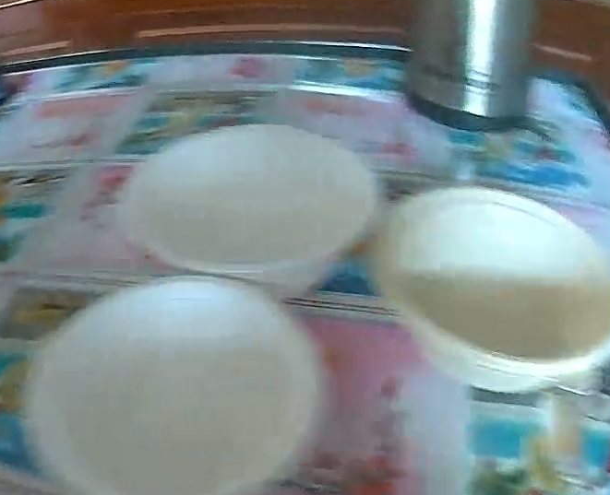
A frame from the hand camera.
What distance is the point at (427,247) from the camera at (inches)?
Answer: The point at (427,247) sits about 13.2 inches away.
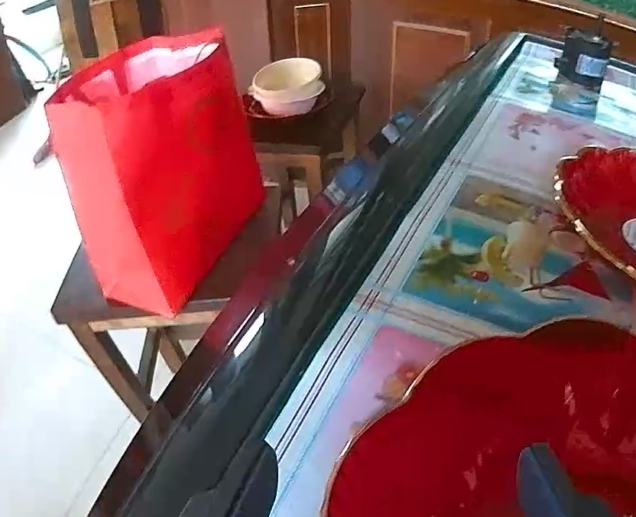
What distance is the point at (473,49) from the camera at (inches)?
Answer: The point at (473,49) sits about 47.0 inches away.
